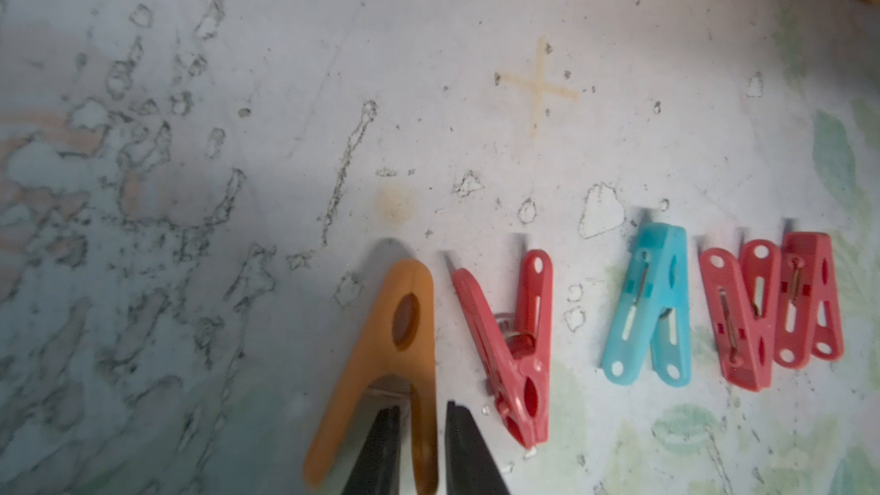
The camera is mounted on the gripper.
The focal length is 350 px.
Looking at the image, does the orange clothespin at 383,355 sit to the right of the end effector?

No

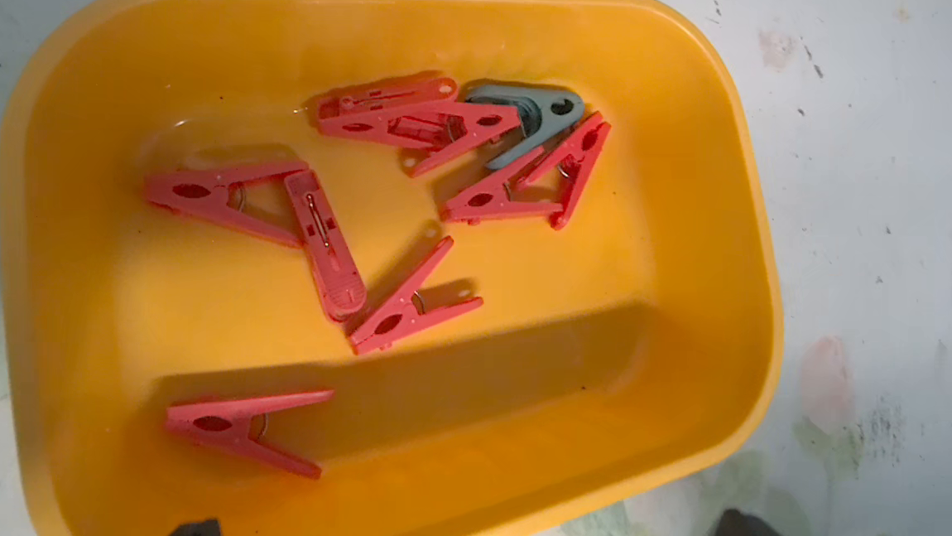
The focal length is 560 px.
Looking at the image, does the red clothespin at 216,422 sit to the right of the end effector?

No

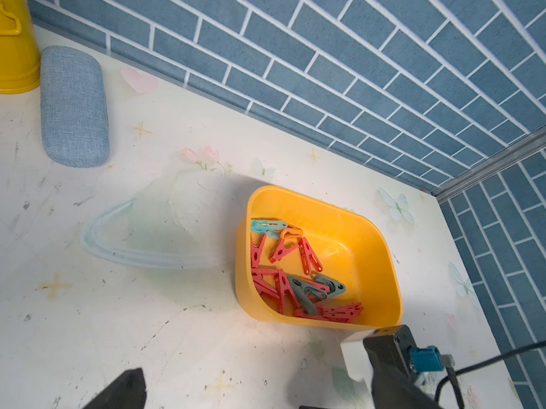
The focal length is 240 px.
Looking at the image, does the red clothespin at 308,254 sit to the right of the end effector?

Yes

